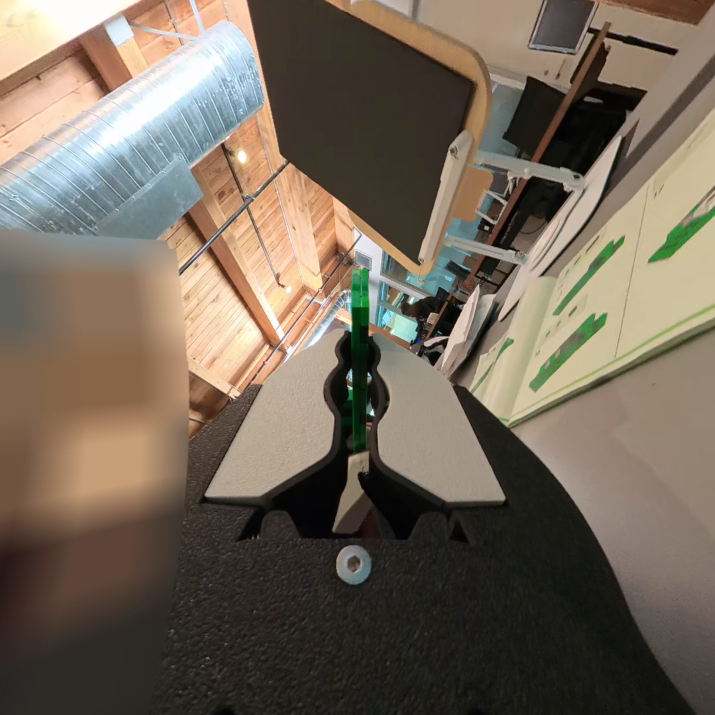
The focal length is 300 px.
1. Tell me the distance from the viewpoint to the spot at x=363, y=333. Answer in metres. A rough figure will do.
about 0.11 metres
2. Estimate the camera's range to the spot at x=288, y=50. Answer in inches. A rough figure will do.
about 19 inches
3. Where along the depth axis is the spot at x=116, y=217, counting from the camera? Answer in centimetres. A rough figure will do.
about 164 centimetres
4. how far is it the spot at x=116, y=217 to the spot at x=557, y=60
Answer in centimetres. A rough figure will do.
about 377 centimetres
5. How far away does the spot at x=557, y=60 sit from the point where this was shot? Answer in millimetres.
about 2667 millimetres
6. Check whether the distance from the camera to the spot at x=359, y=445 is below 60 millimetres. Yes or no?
no
